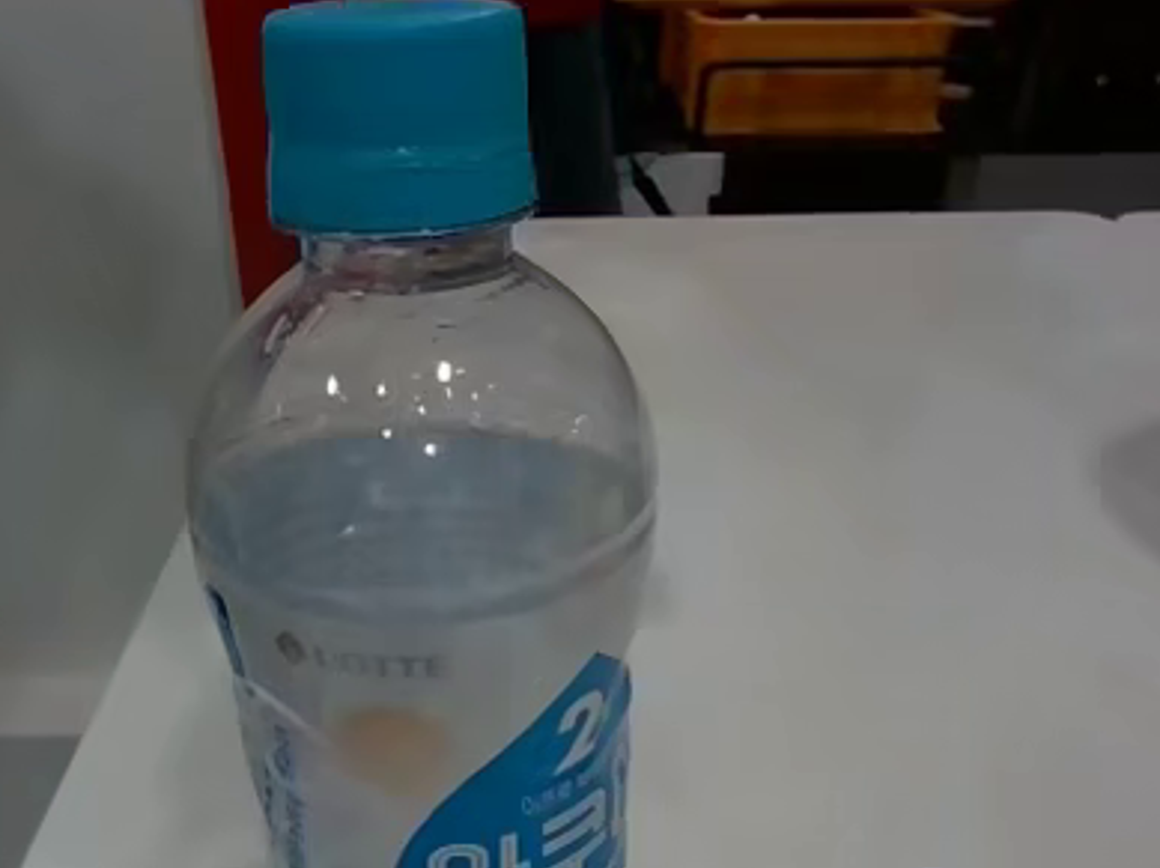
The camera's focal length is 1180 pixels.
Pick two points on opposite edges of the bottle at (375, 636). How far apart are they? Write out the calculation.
Real size ≈ 5.4 cm
Opposite edges: (222, 636), (630, 636)
Size in pixels = 630 - 222 = 408 px
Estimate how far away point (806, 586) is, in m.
0.436
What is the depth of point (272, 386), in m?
0.139
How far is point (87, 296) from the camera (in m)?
1.008
